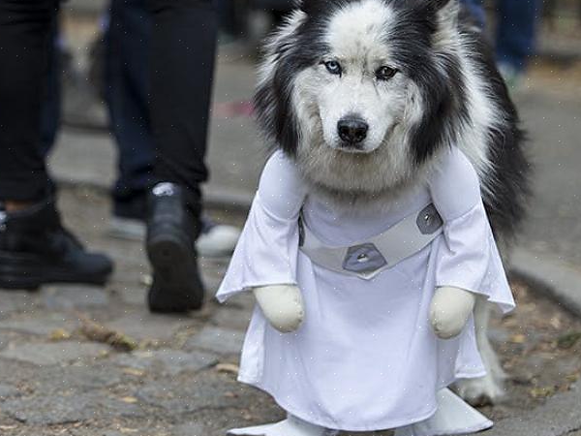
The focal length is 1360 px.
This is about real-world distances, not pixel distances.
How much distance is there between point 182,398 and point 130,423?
0.74 feet

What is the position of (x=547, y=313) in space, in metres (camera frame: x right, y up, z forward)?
(0.84, -0.31, 4.45)

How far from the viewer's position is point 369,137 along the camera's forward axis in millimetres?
2917

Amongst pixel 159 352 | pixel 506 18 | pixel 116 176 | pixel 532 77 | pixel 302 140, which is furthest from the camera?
pixel 532 77

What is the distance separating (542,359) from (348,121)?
1441mm

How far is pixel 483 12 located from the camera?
4604 millimetres

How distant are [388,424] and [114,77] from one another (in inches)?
94.2

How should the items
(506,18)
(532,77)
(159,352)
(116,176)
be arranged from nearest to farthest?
(159,352) → (116,176) → (506,18) → (532,77)

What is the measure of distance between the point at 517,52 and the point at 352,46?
4807mm

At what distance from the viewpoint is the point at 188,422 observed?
3.49 metres

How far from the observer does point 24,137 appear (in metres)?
4.29

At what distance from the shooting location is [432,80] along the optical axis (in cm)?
302

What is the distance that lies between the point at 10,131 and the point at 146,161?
0.87 meters

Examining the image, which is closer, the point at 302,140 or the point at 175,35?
the point at 302,140

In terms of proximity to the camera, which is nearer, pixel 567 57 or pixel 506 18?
pixel 506 18

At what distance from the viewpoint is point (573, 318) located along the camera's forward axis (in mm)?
4357

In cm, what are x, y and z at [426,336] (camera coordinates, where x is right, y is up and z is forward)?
(32, -28, 318)

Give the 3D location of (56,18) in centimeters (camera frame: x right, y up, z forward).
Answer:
(-79, 67, 456)

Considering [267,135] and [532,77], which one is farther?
[532,77]

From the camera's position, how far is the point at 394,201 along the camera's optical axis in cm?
315

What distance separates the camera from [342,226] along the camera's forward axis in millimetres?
3179

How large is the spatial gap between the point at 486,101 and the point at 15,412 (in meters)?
1.42

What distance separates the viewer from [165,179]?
421cm
